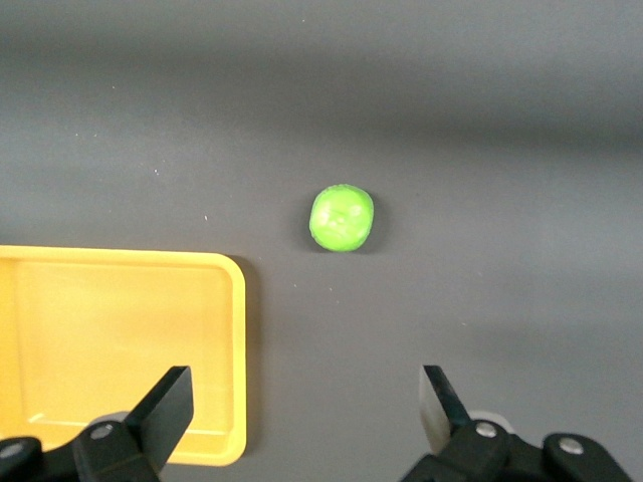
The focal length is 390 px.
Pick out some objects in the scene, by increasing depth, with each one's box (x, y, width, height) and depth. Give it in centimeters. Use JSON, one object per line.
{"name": "green ball", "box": [309, 184, 65, 68], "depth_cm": 38.2}
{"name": "yellow plastic tray", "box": [0, 246, 246, 220], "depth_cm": 48.9}

